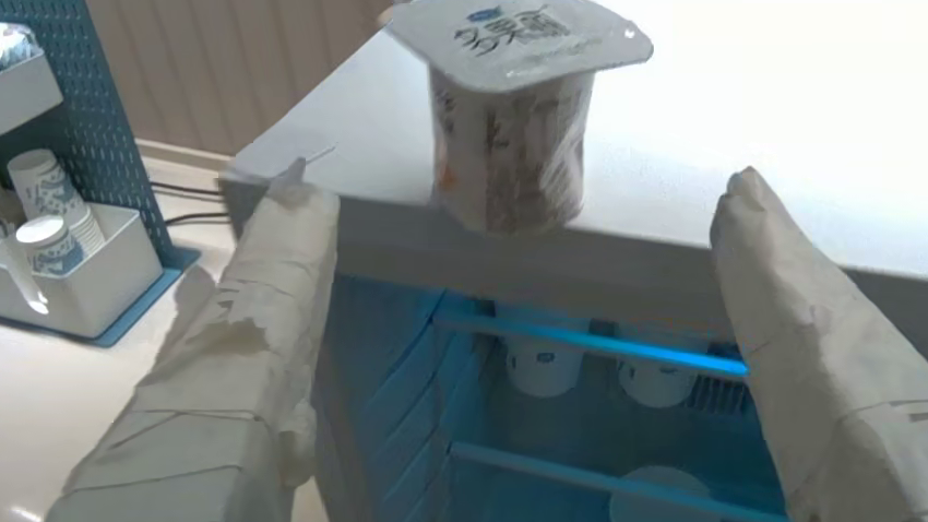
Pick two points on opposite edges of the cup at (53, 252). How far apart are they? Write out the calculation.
Physical size ≈ 7.4 cm
Edge pixels: (37, 219), (65, 274)
Size in pixels = √((65 - 37)² + (274 - 219)²) = 62 px
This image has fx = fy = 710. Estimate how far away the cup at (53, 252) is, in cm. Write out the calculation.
Depth = focal length · physical size / size in pixels = 710 · 7.4 / 62 = 84.7 cm
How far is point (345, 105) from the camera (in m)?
0.297
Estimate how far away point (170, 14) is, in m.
1.050
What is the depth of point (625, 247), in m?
0.220
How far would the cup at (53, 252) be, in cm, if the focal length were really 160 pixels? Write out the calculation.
Depth = focal length · physical size / size in pixels = 160 · 7.4 / 62 = 19.1 cm
